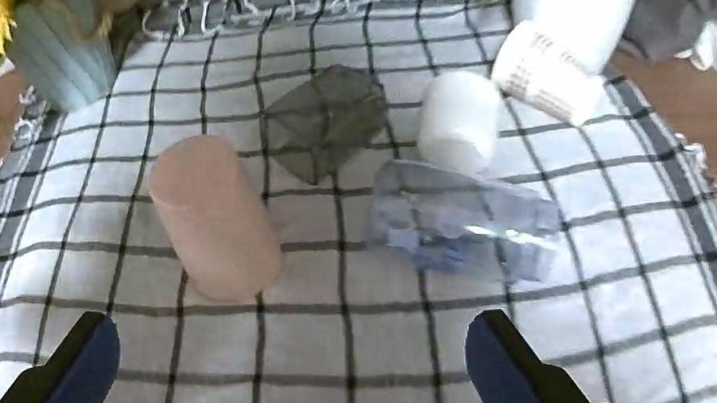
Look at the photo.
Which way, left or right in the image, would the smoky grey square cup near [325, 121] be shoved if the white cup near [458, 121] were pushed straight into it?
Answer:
left
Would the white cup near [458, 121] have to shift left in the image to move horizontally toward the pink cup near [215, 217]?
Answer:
yes
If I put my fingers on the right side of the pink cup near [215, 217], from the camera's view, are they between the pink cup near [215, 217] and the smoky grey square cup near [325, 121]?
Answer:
yes
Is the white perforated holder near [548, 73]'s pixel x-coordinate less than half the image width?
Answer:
no
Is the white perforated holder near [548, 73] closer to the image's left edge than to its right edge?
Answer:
no
